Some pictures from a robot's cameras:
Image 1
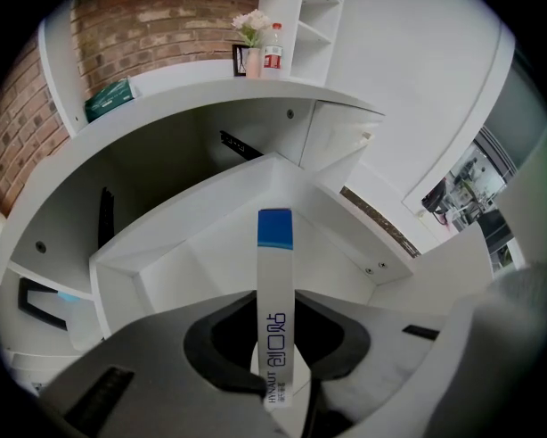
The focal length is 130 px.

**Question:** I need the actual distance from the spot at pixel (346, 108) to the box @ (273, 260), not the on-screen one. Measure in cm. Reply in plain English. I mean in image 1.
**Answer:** roughly 28.0 cm

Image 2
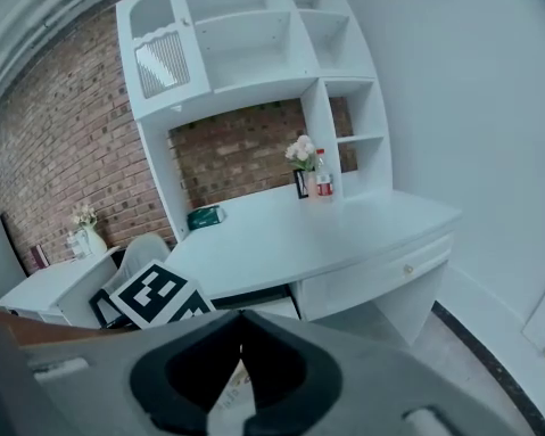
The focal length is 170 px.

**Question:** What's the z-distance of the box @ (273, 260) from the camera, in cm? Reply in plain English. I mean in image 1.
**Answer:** 8.4 cm or so.

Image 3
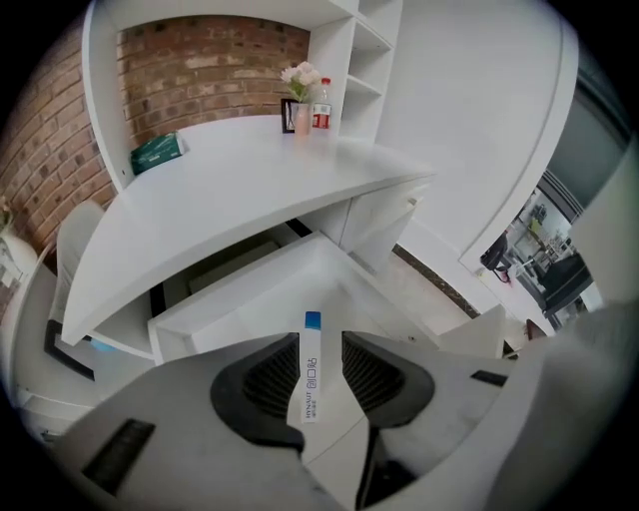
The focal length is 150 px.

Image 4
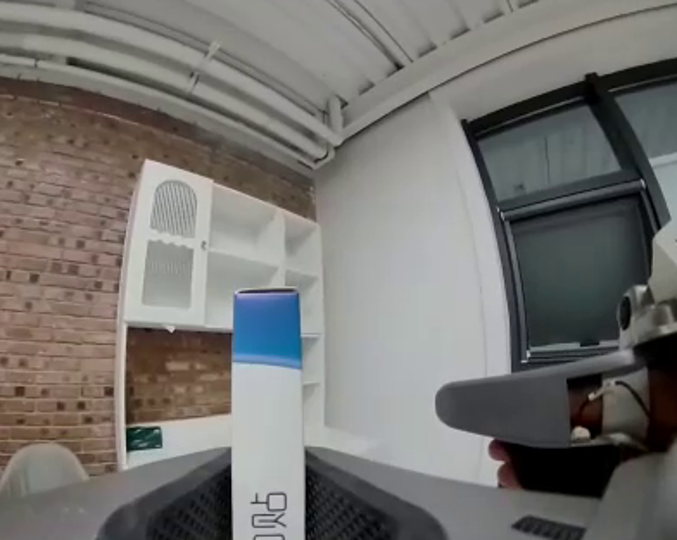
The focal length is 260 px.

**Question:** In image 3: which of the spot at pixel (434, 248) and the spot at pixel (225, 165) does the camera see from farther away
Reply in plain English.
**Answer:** The spot at pixel (434, 248) is further away.

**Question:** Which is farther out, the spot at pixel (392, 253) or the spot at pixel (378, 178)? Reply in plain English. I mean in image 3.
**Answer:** The more distant is the spot at pixel (392, 253).

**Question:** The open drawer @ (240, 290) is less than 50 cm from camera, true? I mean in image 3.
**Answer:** Yes.

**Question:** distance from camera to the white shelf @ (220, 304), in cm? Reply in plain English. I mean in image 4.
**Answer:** 123.4 cm from the camera.

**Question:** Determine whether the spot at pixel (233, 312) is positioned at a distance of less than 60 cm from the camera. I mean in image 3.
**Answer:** Yes.

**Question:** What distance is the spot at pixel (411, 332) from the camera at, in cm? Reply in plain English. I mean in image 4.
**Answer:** 147.0 cm, roughly.

